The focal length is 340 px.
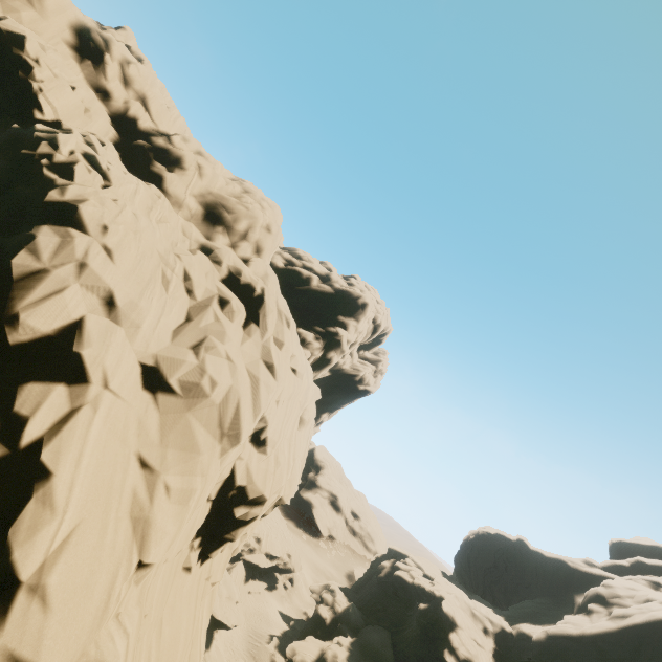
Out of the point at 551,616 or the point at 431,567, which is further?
the point at 431,567

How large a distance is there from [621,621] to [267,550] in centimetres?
4664

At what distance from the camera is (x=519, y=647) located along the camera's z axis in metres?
40.1

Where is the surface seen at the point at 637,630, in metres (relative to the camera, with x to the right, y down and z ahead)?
(32.80, 32.02, 35.94)

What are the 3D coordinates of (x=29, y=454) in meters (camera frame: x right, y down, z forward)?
(-8.18, 3.34, 9.10)

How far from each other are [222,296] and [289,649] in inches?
1775

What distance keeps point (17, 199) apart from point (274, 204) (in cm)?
2006

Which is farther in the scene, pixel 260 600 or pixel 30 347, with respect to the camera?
pixel 260 600

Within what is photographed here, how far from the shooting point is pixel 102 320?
12253 mm

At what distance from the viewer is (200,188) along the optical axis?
2412 centimetres

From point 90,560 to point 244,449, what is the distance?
7675mm

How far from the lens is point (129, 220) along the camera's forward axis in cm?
1512

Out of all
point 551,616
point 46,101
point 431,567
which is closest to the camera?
point 46,101

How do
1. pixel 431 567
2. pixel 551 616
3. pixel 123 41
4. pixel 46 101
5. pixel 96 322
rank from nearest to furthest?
pixel 96 322 → pixel 46 101 → pixel 123 41 → pixel 551 616 → pixel 431 567

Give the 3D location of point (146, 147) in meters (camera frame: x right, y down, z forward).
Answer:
(-12.67, -12.60, 22.94)

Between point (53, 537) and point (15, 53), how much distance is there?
77.1 ft

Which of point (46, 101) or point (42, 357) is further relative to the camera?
point (46, 101)

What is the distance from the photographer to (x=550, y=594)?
51004mm

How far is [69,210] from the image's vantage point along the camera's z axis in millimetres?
12875

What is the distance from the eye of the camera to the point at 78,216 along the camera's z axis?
504 inches

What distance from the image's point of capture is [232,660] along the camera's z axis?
3813cm

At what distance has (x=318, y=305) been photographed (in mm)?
38592

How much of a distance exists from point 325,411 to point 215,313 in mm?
38679
